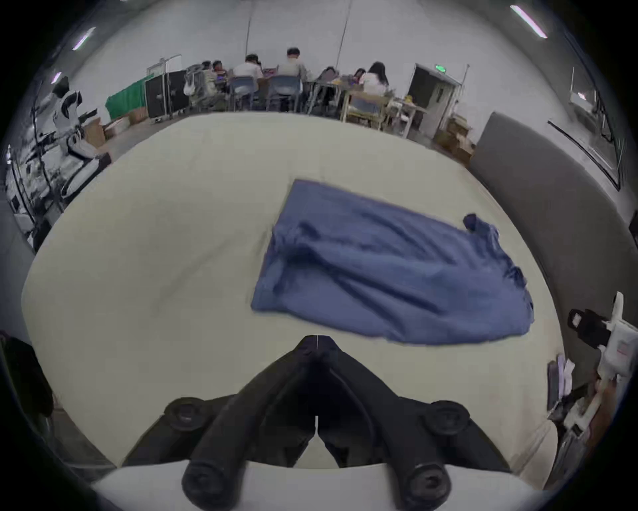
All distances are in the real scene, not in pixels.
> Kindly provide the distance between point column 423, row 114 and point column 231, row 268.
Straight line: 759.5 cm.
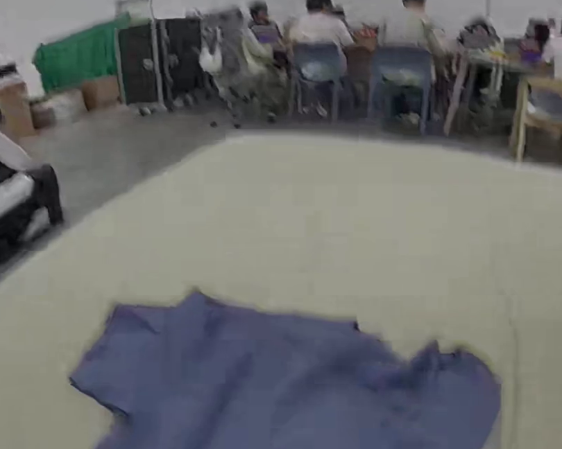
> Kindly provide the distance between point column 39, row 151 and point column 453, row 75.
Straight line: 486.9 cm.
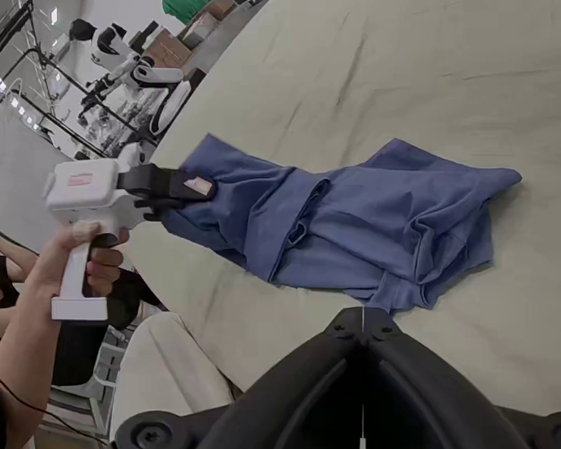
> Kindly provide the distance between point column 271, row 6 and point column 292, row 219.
Straight line: 139.1 cm.
